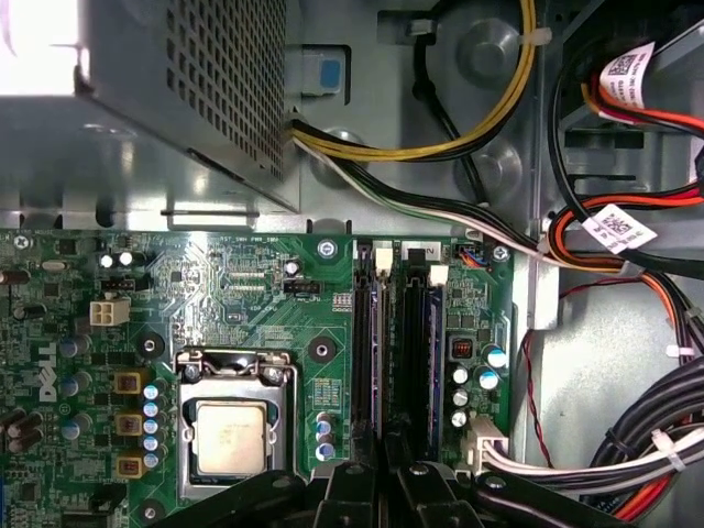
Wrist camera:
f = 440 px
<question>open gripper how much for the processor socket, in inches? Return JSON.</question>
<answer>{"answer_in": 1.2}</answer>
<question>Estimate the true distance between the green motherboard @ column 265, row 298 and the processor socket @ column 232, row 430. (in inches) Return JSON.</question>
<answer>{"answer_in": 2.3}</answer>
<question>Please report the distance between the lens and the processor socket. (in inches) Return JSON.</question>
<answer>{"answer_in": 7.2}</answer>
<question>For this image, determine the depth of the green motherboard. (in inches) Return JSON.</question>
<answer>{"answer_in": 7.4}</answer>
